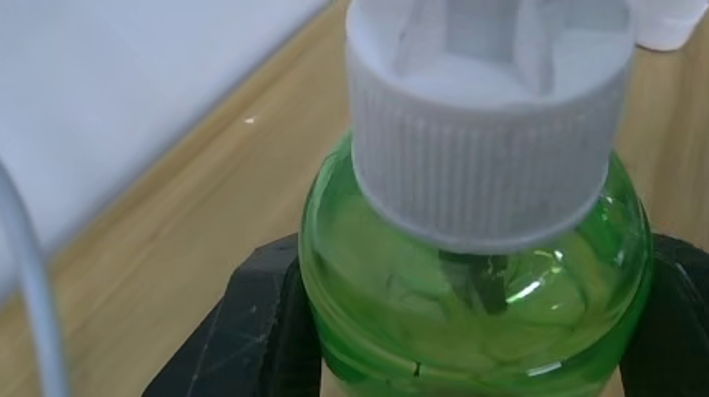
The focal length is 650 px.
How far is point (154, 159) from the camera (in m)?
0.256
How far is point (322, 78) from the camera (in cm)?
29.7
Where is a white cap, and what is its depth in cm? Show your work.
Position in the image: (491, 37)
Edge pixels: (348, 25), (630, 25)
Size in pixels = 630 - 348 = 282 px
Physical size: about 2.5 cm
Depth = focal length * physical size / size in pixels = 650 * 2.5 / 282 = 5.8 cm
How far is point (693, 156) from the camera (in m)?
0.291
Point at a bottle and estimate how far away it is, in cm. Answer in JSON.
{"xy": [476, 237], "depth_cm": 6.1}
